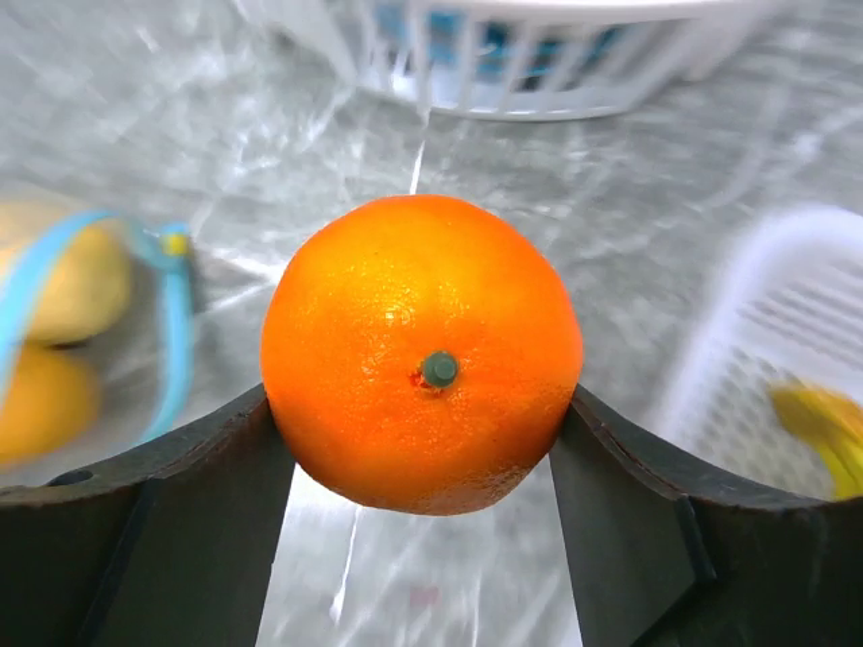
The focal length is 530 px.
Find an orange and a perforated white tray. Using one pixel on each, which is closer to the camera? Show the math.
Orange: pixel (421, 340), depth: about 10.5 cm
Perforated white tray: pixel (784, 322), depth: about 29.3 cm
Depths: 10.5 < 29.3
Closer: orange
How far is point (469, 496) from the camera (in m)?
0.116
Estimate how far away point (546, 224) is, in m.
0.317
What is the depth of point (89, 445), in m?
0.311
